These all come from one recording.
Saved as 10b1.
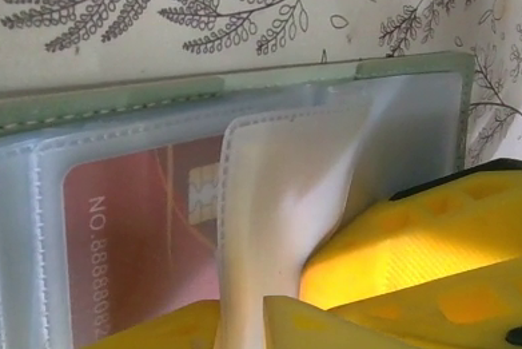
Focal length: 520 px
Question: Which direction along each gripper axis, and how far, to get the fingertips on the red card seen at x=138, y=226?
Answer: Left 2.0cm; up 1.5cm; forward 0.9cm.

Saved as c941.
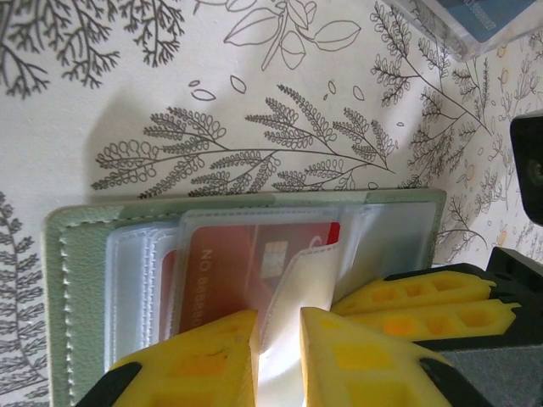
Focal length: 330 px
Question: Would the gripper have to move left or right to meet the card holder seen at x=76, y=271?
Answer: Left.

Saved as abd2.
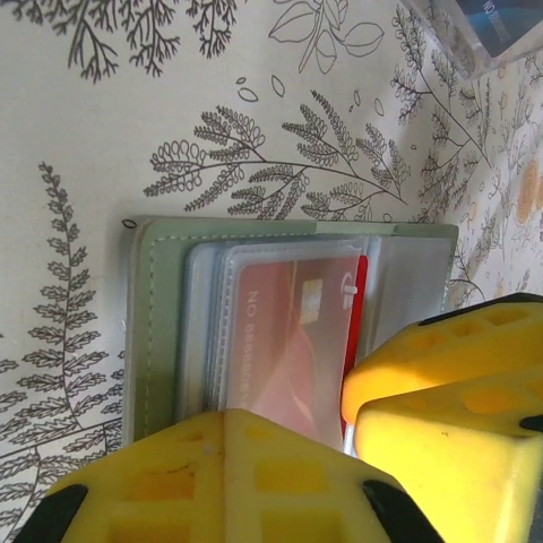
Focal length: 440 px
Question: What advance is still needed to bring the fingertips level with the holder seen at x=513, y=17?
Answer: 10.0cm.

